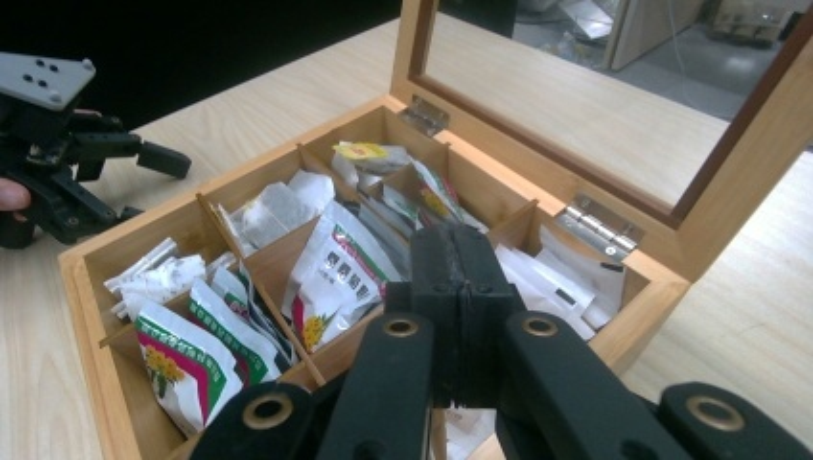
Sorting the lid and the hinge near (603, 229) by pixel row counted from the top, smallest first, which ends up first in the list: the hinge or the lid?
the lid

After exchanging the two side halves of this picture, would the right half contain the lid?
no

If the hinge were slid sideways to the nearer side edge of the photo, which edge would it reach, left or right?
right

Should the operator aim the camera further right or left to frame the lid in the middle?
right

